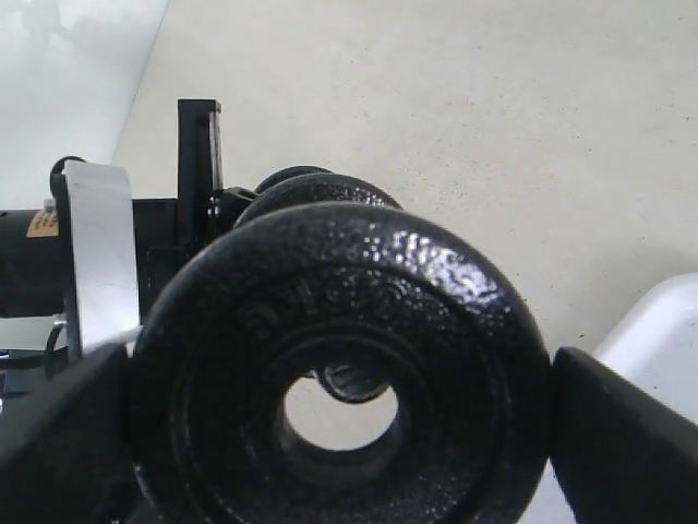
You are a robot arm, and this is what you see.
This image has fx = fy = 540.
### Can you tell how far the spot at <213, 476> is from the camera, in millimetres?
96 millimetres

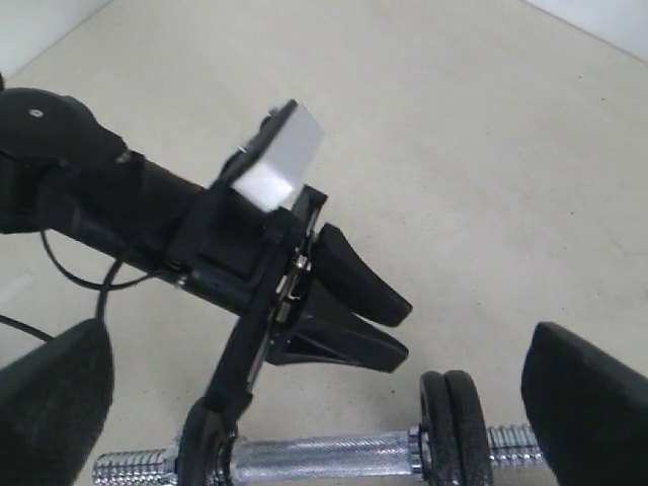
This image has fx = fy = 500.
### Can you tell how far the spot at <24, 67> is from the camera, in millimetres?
790 millimetres

